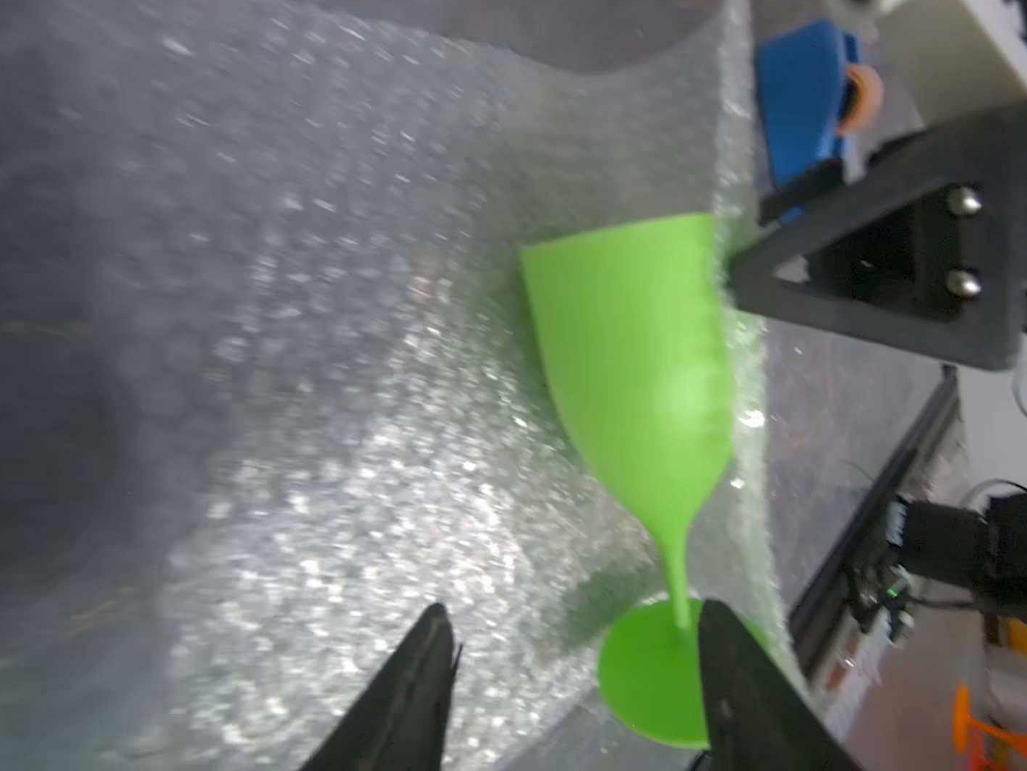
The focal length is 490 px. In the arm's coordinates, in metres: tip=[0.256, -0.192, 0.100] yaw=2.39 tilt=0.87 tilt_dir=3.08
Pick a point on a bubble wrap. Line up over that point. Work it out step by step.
Bubble wrap: at (330, 166)
Going straight down, the gripper lands at: (392, 510)
Gap right in the picture ≈ -0.021 m
Gap up in the picture ≈ 0.103 m
Picture right, in the arm's axes = (cos(yaw), sin(yaw)) = (cos(2.39), sin(2.39)) = (-0.731, 0.683)
Picture up, in the arm's axes = (-sin(yaw), cos(yaw)) = (-0.683, -0.731)
Move = gap right · picture right + gap up · picture up = -0.021 · (-0.731, 0.683) + 0.103 · (-0.683, -0.731) = (-0.055, -0.090) m
Goal = tip + move = (0.256, -0.192) + (-0.055, -0.090) = (0.201, -0.282) m
Distance to move = √((-0.055)² + (-0.090)²) = 0.105 m
Lined up before the move (within 0.02 m)? 0.105 ≥ 0.02, so no
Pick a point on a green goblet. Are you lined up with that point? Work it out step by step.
Green goblet: at (620, 287)
Going straight down, the gripper lands at: (392, 510)
Gap right in the picture ≈ 0.046 m
Gap up in the picture ≈ 0.068 m
Picture right, in the arm's axes = (cos(yaw), sin(yaw)) = (cos(2.39), sin(2.39)) = (-0.731, 0.683)
Picture up, in the arm's axes = (-sin(yaw), cos(yaw)) = (-0.683, -0.731)
Move = gap right · picture right + gap up · picture up = 0.046 · (-0.731, 0.683) + 0.068 · (-0.683, -0.731) = (-0.080, -0.018) m
Goal = tip + move = (0.256, -0.192) + (-0.080, -0.018) = (0.176, -0.210) m
Distance to move = √((-0.080)² + (-0.018)²) = 0.082 m
Lined up (within 0.02 m)? 0.082 ≥ 0.02, so no
